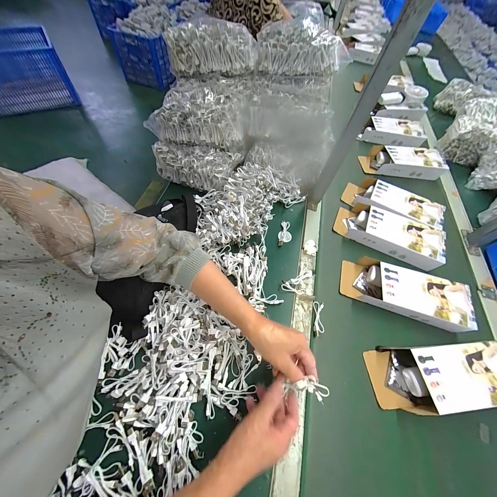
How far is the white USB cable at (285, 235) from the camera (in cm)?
53.9
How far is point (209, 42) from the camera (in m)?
0.501
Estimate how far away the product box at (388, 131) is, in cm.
79.7
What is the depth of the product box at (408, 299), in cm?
46.8
